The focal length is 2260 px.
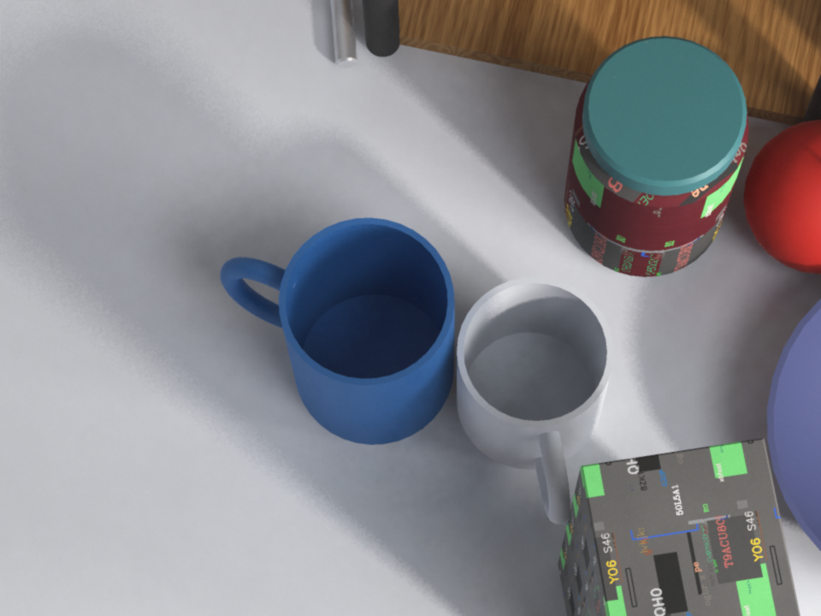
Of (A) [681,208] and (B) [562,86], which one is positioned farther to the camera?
(B) [562,86]

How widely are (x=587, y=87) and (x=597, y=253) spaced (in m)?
0.103

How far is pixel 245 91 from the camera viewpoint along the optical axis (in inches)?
45.41

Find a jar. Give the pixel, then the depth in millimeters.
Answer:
[654,156], 1005 millimeters

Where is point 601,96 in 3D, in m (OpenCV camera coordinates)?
(0.086, -0.095, 1.014)

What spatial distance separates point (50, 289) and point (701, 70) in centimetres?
34.1

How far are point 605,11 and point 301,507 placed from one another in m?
0.296

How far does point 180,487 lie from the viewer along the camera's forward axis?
3.582 feet

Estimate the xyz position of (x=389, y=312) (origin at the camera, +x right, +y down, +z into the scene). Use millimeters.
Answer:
(-10, 2, 1112)

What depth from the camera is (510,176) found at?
3.730 feet

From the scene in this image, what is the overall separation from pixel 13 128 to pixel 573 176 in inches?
11.51

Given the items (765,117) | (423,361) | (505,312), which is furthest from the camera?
(765,117)

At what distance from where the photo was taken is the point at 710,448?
88.8 centimetres

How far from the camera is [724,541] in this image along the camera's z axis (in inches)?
34.51

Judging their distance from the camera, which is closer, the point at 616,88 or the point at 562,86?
the point at 616,88

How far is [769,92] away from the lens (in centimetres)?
113.6

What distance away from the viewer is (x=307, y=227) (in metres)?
1.131

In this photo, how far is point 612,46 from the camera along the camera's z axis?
3.755ft
